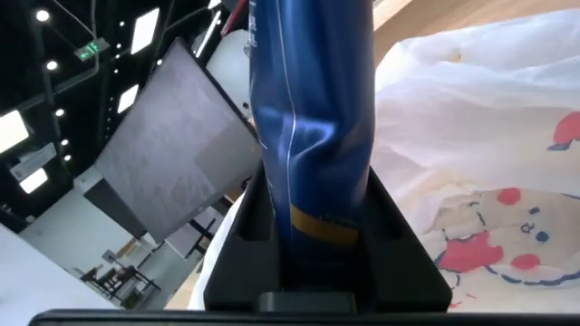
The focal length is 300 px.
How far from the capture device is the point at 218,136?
56.7 centimetres

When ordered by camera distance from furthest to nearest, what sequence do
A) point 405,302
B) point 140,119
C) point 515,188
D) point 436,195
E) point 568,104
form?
point 140,119 → point 436,195 → point 515,188 → point 568,104 → point 405,302

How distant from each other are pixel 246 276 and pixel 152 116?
637 mm

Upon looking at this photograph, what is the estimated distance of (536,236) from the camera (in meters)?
0.20

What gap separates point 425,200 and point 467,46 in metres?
0.16

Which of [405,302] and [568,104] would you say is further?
[568,104]

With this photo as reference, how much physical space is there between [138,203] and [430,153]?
29.42 inches

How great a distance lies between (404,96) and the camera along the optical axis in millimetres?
207

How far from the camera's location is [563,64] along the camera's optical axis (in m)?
0.15

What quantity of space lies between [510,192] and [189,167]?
1.831 ft

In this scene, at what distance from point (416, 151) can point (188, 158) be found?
488mm

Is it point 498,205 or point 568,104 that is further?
point 498,205

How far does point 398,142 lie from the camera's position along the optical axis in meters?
0.26

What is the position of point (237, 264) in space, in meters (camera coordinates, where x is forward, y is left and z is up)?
(0.073, 0.012, -0.024)

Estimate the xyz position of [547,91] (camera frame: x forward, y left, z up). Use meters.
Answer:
(0.158, -0.139, 0.040)

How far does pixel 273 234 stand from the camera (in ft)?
0.27

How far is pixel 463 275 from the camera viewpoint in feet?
0.73

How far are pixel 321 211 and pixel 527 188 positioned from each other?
0.24 metres

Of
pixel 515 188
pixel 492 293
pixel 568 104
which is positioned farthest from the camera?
pixel 515 188

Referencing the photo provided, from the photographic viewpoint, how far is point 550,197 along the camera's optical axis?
0.21m

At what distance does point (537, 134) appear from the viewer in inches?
7.51

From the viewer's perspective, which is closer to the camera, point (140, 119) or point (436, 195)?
point (436, 195)

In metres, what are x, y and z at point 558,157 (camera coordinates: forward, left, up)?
(0.190, -0.175, 0.005)
